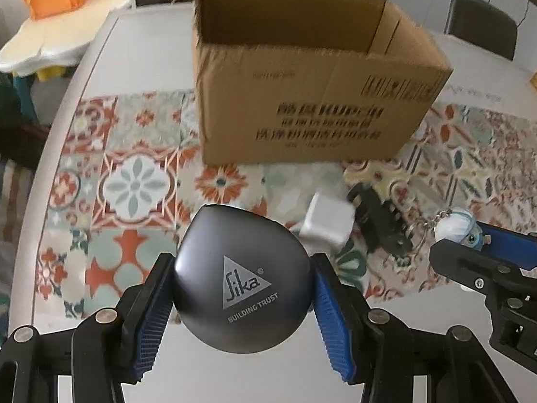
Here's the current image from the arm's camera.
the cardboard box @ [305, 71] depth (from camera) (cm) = 21
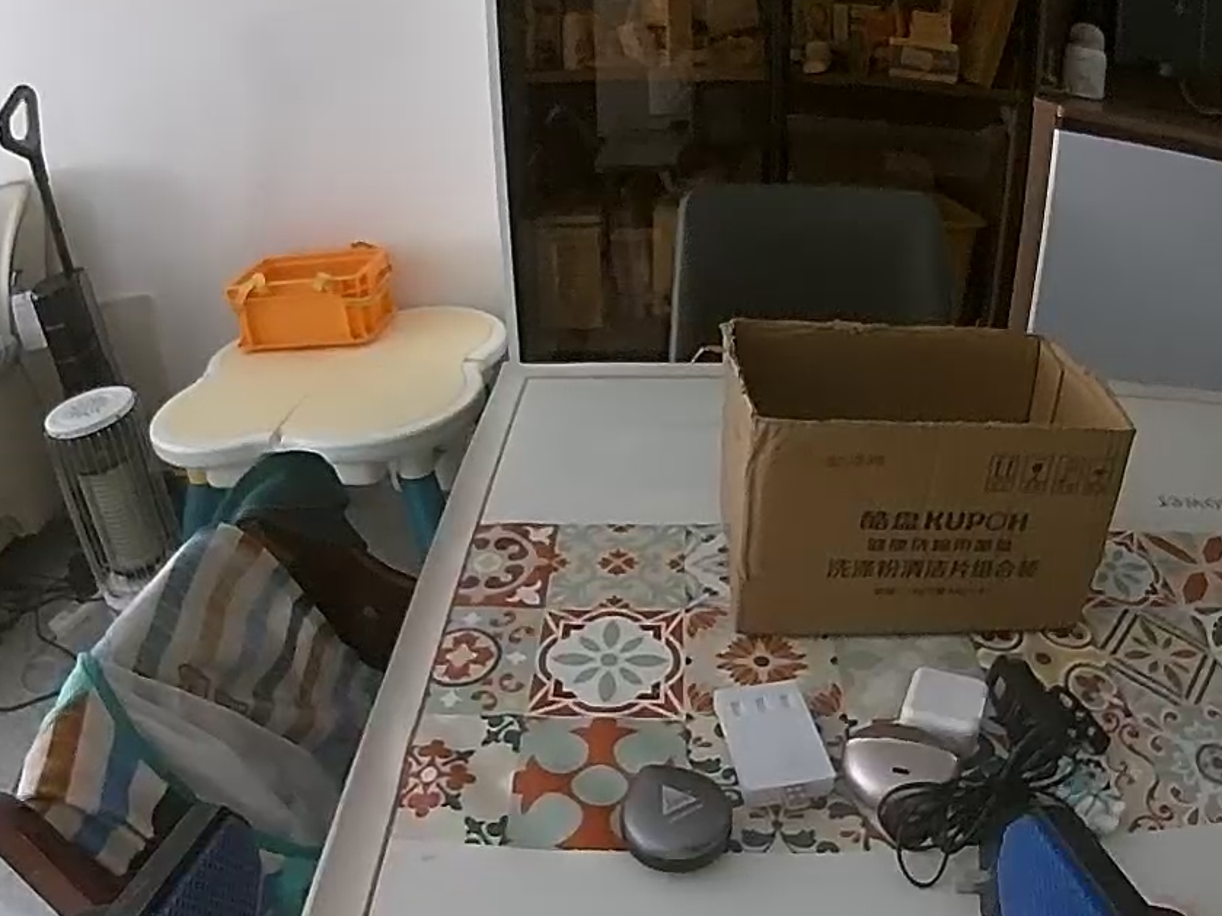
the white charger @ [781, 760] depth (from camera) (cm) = 45
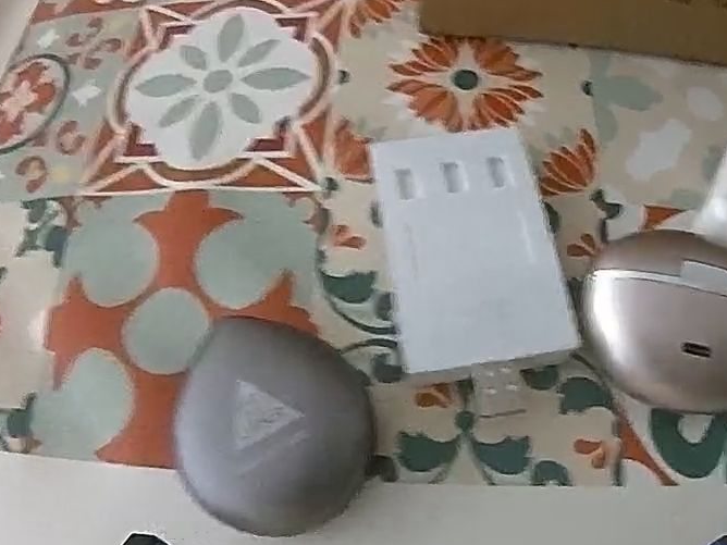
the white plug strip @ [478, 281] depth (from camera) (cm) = 18
